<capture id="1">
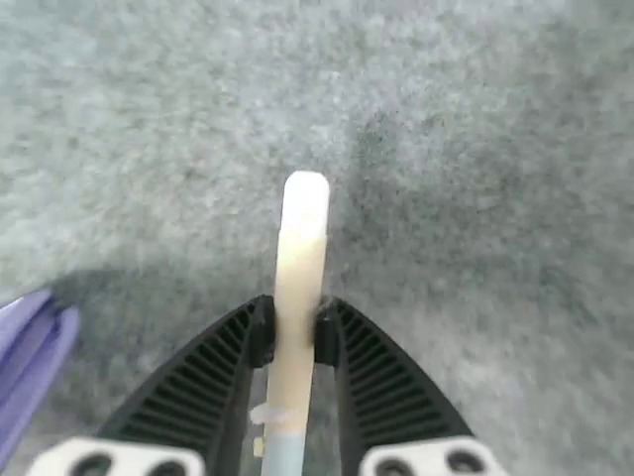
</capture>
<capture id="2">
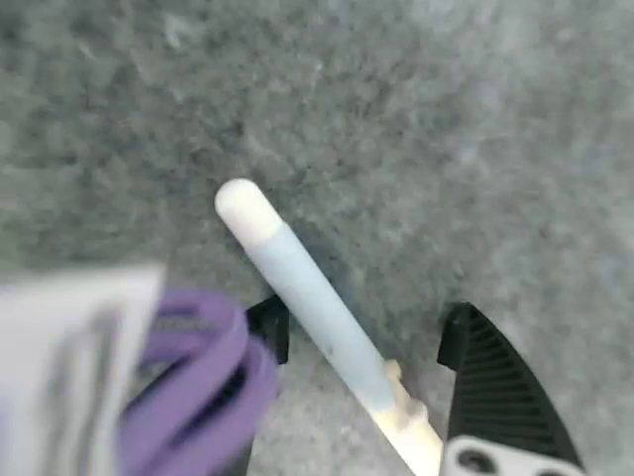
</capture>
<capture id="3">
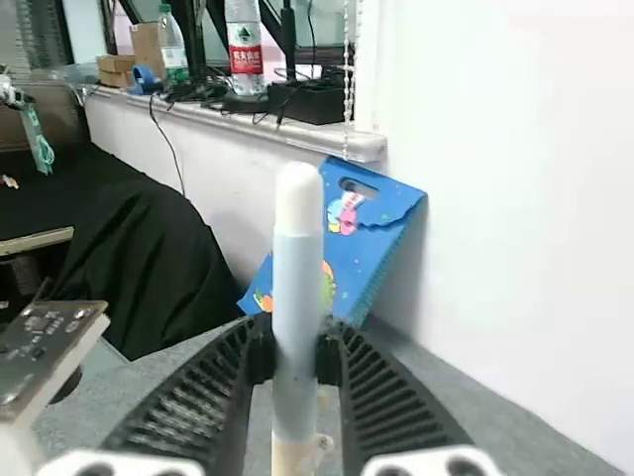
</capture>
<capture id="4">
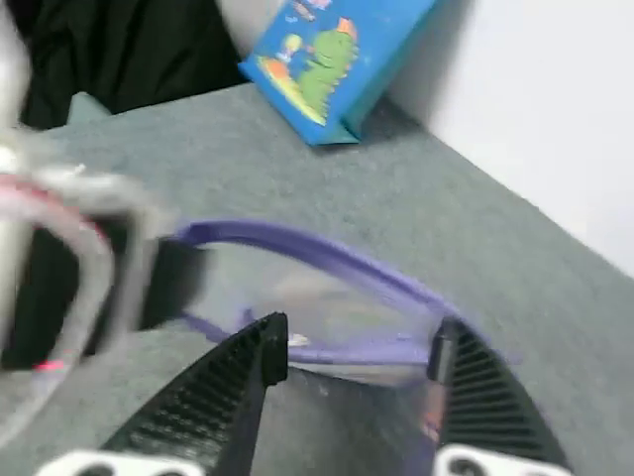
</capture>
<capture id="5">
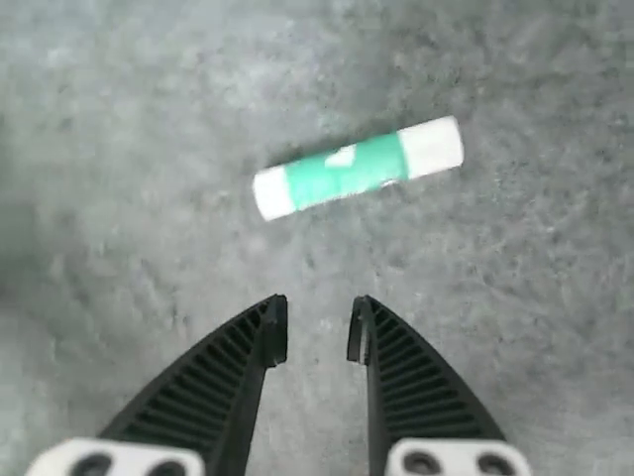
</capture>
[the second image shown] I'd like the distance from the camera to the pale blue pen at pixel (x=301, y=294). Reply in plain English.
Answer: The estimated depth of the pale blue pen at pixel (x=301, y=294) from the camera is 109 millimetres.
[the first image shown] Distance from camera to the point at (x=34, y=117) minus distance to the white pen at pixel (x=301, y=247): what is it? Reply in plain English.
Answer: Subtracting the depth of the white pen at pixel (x=301, y=247) from that of the point at (x=34, y=117) gives 31 millimetres.
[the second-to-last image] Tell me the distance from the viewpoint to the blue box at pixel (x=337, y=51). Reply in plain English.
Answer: The depth of the blue box at pixel (x=337, y=51) is 506 millimetres.
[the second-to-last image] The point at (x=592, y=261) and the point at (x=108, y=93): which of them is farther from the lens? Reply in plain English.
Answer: For the point at (x=592, y=261) versus the point at (x=108, y=93), the deeper object is the point at (x=108, y=93).
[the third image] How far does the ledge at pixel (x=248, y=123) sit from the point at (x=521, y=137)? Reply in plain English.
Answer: Between the point at (x=521, y=137) and the ledge at pixel (x=248, y=123), the distance is 561 millimetres.
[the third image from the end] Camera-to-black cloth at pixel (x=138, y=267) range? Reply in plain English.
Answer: From where the picture was taken, the black cloth at pixel (x=138, y=267) is about 869 millimetres away.
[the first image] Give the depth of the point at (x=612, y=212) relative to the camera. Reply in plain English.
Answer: The camera sees the point at (x=612, y=212) at a depth of 129 millimetres.
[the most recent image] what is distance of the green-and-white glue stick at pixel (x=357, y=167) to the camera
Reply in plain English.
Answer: The camera depth at the green-and-white glue stick at pixel (x=357, y=167) is 174 millimetres.
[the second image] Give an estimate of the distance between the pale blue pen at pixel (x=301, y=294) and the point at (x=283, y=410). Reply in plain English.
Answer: The pale blue pen at pixel (x=301, y=294) and the point at (x=283, y=410) are 43 millimetres apart.
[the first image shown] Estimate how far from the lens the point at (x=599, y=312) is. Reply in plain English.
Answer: The point at (x=599, y=312) is at a depth of 132 millimetres.
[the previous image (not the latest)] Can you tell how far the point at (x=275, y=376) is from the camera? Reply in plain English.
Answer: The point at (x=275, y=376) is at a depth of 120 millimetres.
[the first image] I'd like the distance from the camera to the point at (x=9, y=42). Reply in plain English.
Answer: The estimated depth of the point at (x=9, y=42) from the camera is 150 millimetres.
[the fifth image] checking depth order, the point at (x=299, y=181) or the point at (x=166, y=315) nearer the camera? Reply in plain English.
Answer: When the point at (x=299, y=181) and the point at (x=166, y=315) are compared by distance to the camera, the closer is the point at (x=299, y=181).
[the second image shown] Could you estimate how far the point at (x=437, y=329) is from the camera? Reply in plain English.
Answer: Seen from the camera, the point at (x=437, y=329) lies at a depth of 123 millimetres.
